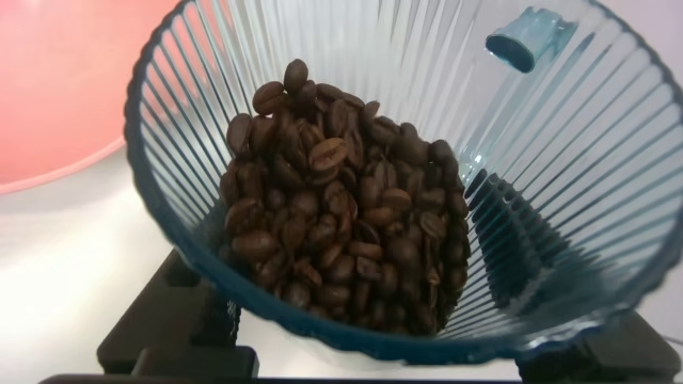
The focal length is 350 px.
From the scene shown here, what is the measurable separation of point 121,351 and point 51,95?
0.136m

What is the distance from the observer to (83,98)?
0.472 ft

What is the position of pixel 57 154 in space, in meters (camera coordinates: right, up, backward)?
(-0.100, 0.015, -0.122)

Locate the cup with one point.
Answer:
[555,181]

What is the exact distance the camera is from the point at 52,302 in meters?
0.176

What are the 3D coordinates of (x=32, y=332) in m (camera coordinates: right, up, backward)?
(-0.154, -0.068, -0.172)

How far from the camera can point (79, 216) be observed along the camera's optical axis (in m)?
0.179

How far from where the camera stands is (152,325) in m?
0.068

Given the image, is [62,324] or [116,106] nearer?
[116,106]

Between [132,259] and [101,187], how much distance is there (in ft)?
0.151

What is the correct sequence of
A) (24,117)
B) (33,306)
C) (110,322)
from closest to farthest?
(24,117) < (33,306) < (110,322)

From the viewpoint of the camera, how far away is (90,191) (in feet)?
0.593

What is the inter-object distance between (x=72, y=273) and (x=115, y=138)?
0.343ft

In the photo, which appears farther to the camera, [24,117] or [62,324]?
[62,324]

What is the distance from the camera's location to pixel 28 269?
0.548ft

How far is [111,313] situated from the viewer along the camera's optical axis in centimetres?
19.8

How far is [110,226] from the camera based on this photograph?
0.191 meters

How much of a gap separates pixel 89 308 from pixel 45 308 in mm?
19
